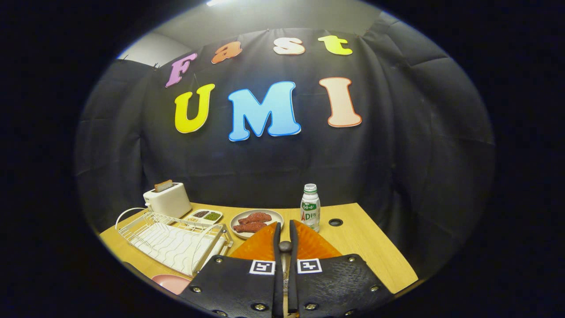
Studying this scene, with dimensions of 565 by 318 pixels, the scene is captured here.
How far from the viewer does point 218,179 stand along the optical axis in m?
0.671

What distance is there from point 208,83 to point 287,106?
1.659ft

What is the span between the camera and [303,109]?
60.0 cm

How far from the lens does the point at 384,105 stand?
557 mm

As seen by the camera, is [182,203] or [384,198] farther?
[384,198]

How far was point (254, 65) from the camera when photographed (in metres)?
0.584

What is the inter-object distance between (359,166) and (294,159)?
31.2 cm

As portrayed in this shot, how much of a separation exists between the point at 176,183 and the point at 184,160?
178 mm

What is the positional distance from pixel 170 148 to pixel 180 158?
0.122 metres

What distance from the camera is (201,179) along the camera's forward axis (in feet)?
2.216

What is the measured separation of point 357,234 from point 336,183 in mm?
301

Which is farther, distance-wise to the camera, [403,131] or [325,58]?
[325,58]

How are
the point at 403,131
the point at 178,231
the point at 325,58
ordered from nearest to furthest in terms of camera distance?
the point at 178,231 → the point at 403,131 → the point at 325,58

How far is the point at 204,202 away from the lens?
27.27 inches

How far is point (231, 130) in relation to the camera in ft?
2.089

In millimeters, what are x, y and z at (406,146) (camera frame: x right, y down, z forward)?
(565, -96, 501)

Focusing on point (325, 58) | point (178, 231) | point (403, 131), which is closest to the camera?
point (178, 231)

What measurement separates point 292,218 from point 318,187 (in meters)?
0.201

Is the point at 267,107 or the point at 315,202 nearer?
the point at 315,202

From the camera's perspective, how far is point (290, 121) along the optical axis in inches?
24.06

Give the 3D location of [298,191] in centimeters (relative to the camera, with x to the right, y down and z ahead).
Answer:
(5.3, 13.9, 65.3)

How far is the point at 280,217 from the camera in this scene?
0.525m

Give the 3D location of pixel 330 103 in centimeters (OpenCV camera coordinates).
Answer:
(20.0, -32.3, 58.6)
